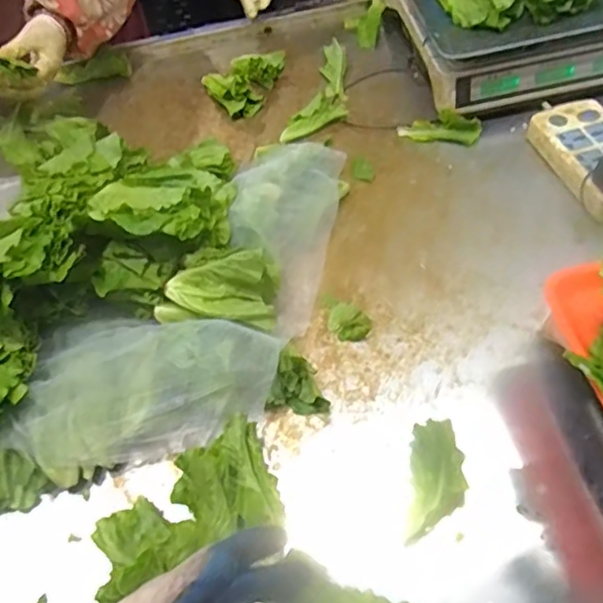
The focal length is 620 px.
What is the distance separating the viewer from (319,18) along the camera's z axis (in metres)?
1.048

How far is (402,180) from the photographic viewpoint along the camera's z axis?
0.816 metres

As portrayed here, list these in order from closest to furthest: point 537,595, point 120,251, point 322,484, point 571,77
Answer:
point 537,595, point 322,484, point 120,251, point 571,77

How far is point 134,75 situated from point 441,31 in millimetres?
503

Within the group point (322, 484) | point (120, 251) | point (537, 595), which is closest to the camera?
point (537, 595)

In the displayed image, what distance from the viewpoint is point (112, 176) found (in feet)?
2.243

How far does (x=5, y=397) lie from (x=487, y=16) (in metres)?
0.724

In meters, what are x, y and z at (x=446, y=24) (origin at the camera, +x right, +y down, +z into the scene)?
(0.194, -0.371, 0.830)

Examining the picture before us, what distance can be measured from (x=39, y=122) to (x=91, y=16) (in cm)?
18.2

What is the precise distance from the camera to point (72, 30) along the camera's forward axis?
2.814 feet

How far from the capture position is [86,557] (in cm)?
57.9

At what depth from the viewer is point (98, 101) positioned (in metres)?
0.976

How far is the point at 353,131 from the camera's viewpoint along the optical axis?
0.872 meters

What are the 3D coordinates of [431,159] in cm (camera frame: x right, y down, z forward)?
(17.4, -19.0, 83.0)

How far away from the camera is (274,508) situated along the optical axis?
0.554 m

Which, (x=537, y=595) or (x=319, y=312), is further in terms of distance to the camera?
(x=319, y=312)

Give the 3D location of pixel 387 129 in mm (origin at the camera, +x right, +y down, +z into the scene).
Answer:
(121, -241, 869)

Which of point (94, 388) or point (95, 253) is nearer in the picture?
point (94, 388)

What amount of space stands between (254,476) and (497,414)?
250 mm

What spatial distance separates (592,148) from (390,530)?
527 mm

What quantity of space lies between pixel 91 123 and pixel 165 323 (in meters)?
0.407

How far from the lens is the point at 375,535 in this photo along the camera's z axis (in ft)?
1.834

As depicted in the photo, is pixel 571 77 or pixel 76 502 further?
pixel 571 77
